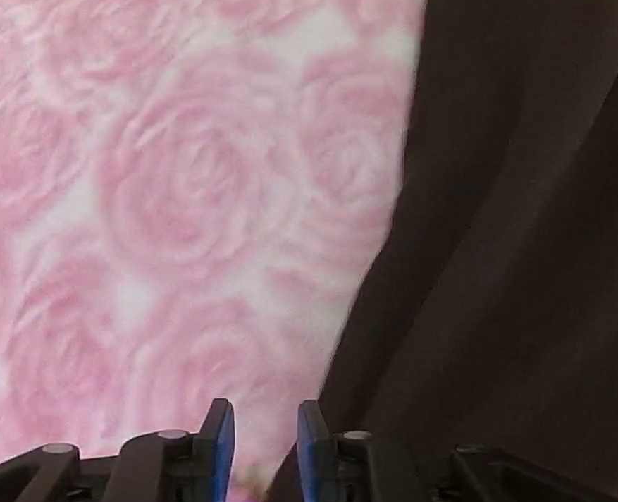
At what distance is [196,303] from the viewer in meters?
0.280

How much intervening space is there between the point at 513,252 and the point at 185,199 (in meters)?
0.182

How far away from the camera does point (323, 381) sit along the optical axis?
0.257m

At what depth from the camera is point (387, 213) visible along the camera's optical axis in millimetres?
281

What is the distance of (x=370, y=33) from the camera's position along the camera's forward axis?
0.310 m

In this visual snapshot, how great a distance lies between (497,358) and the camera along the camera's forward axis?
0.770ft

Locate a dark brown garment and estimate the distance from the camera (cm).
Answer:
(597, 187), 24.6 cm

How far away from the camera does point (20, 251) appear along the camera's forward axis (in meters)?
0.307

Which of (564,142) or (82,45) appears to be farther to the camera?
(82,45)

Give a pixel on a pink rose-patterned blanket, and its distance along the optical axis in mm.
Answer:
(68, 187), 314 mm

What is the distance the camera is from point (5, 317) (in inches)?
11.64

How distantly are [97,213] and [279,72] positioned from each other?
141 millimetres

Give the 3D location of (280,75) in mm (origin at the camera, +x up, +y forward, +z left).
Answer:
(108, 311, 16)

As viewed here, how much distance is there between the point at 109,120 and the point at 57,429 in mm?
198

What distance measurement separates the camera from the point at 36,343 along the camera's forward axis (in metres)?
0.287

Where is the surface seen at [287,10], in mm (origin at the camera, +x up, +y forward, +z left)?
(159, 322, 12)

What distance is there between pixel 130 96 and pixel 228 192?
103mm

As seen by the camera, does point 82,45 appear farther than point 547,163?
Yes
